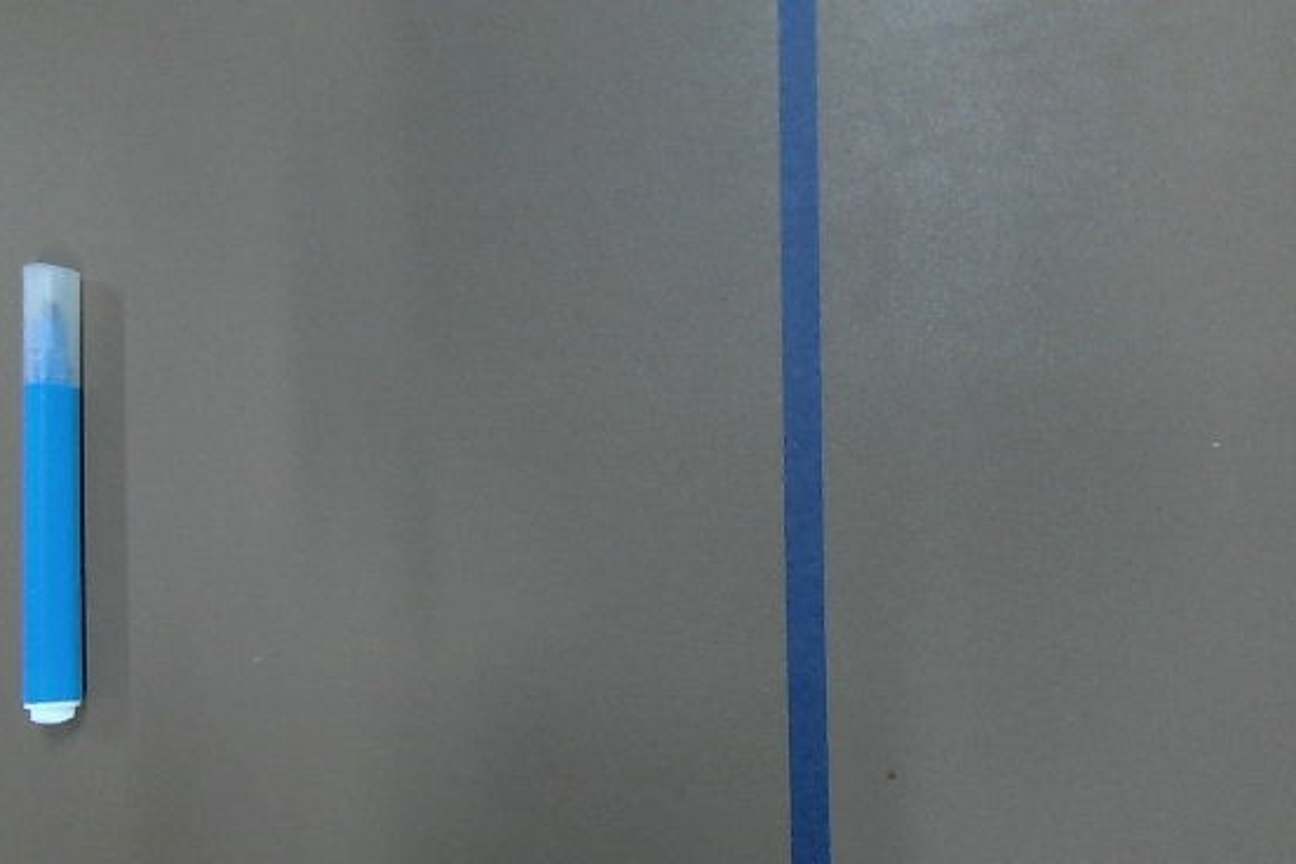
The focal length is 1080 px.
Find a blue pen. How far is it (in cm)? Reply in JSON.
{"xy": [52, 287], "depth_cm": 32.0}
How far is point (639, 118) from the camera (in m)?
0.301
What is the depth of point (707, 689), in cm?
28.9
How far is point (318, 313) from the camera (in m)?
0.315
